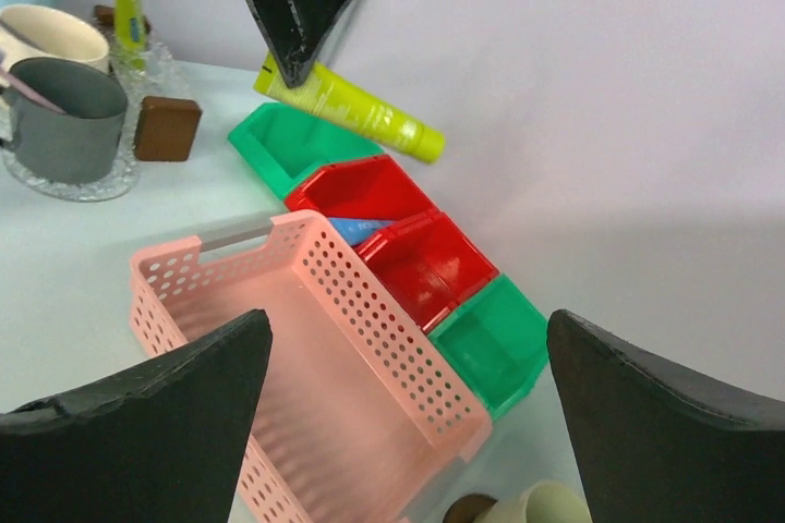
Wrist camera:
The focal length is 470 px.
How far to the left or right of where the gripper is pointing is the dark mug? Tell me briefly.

Close to 0.316 metres to the left.

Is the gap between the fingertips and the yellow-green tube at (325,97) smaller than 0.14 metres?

No

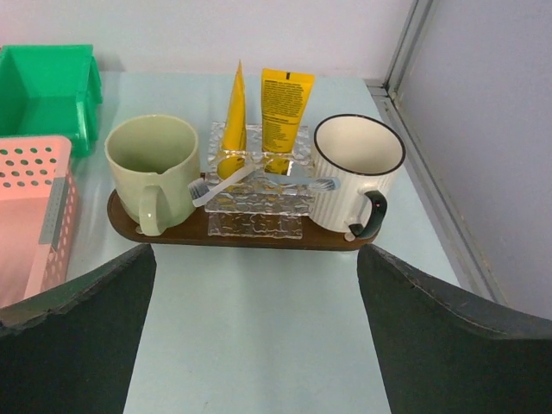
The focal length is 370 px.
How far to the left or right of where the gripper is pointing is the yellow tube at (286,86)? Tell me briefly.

Close to 0.028 metres to the right.

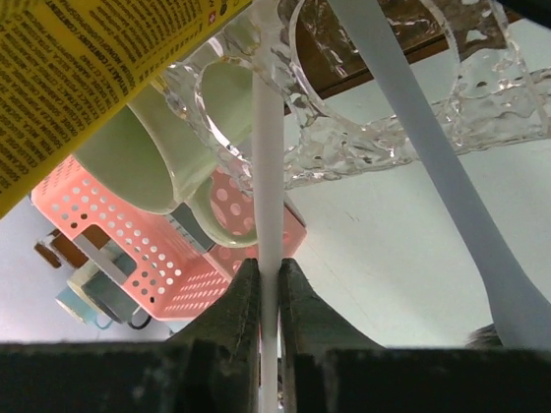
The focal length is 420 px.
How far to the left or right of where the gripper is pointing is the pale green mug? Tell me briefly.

Close to 0.061 metres to the left.

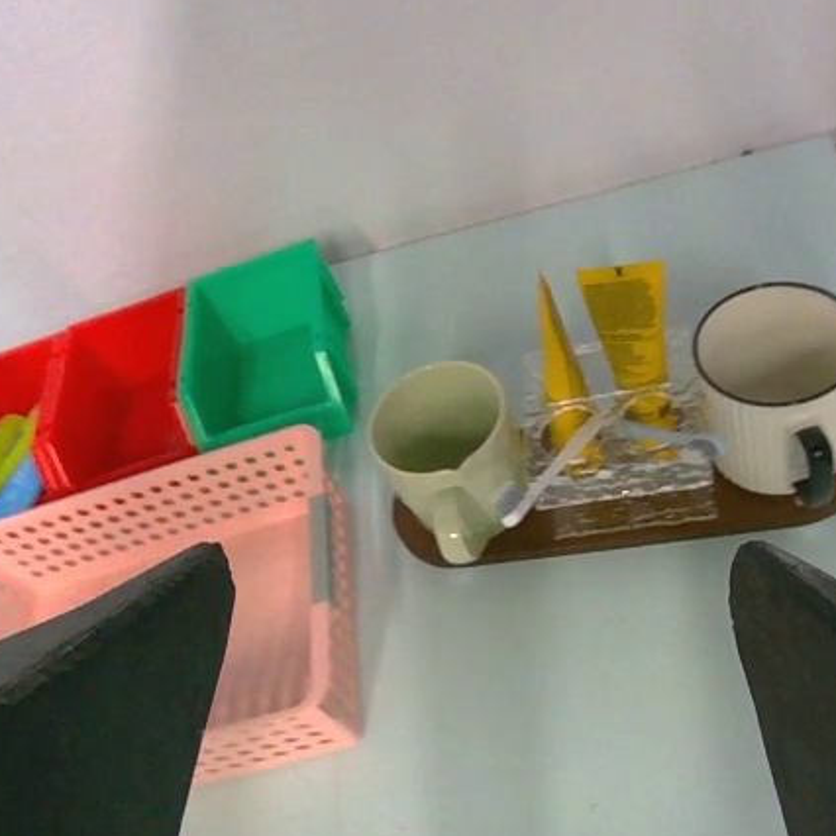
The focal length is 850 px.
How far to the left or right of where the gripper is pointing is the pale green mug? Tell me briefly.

Close to 0.025 metres to the left.

